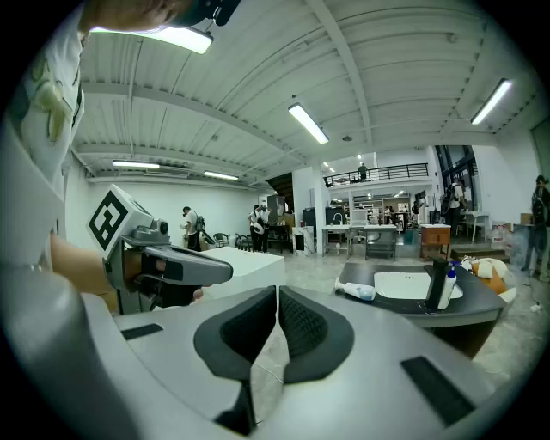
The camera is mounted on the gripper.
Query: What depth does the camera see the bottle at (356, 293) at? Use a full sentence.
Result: The range from the camera to the bottle at (356, 293) is 0.47 m.
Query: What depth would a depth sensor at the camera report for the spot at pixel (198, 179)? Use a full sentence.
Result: From where the picture was taken, the spot at pixel (198, 179) is about 4.35 m away.
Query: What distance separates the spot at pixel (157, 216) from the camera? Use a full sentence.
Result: The spot at pixel (157, 216) has a depth from the camera of 3.46 m.
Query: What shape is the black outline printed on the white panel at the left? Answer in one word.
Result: Diamond
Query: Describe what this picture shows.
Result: A fisheye view from a gripper with dark fingers shows a large white indoor workspace with tables, several people, ceiling lights and an upper level with a railing.
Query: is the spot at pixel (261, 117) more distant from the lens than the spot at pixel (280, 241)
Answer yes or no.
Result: No
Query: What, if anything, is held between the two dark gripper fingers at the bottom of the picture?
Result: Nothing
